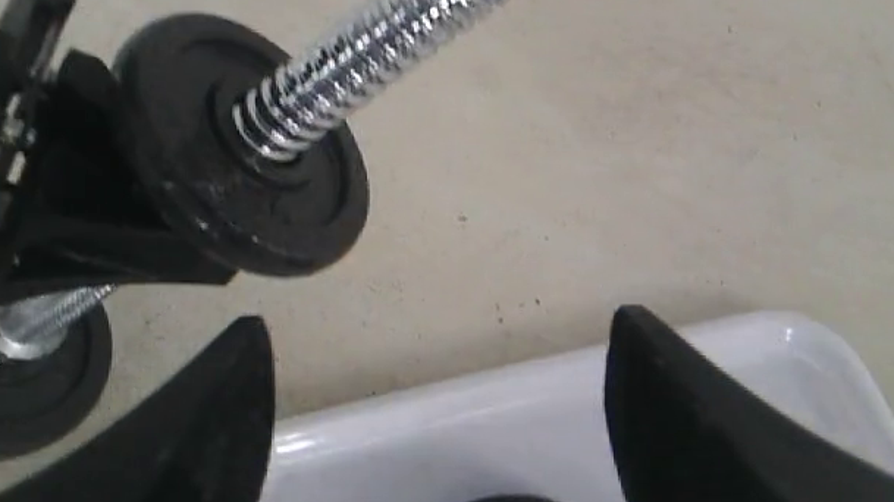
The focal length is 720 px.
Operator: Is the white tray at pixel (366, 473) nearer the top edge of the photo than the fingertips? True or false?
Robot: false
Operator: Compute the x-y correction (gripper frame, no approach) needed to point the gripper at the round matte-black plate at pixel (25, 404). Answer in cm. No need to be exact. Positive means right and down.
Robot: -16, 11
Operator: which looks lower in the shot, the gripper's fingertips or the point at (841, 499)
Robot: the point at (841, 499)
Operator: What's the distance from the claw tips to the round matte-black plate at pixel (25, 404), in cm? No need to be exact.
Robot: 23
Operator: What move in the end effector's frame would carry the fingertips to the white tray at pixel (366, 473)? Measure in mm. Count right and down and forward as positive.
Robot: -28, 141, 127
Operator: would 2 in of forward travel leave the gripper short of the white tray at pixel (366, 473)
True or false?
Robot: true
